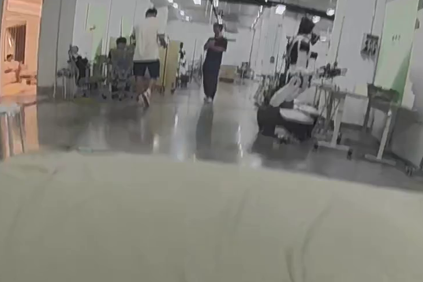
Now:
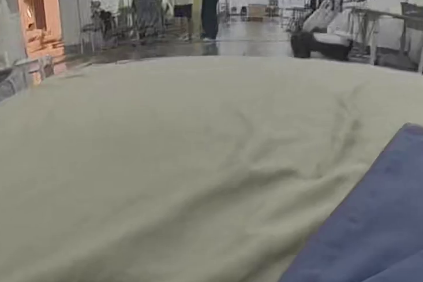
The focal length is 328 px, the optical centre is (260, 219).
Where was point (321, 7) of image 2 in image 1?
[289, 83]
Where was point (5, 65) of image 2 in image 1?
out of view
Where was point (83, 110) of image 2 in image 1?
[37, 245]
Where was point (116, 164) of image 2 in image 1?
out of view
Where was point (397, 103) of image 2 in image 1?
[345, 256]
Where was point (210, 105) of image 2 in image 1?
[159, 266]
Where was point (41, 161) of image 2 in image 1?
out of view
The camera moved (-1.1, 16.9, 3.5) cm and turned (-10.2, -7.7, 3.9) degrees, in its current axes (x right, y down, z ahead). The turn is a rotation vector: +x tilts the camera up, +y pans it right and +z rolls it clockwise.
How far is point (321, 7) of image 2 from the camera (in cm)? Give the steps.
Same point in image 1: (289, 83)
Lens distortion: too large to triangulate
Depth by eye ≈ 339.8 cm
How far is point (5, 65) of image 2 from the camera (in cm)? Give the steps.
Same point in image 1: out of view, so can't triangulate
Depth by eye ≈ 107.3 cm
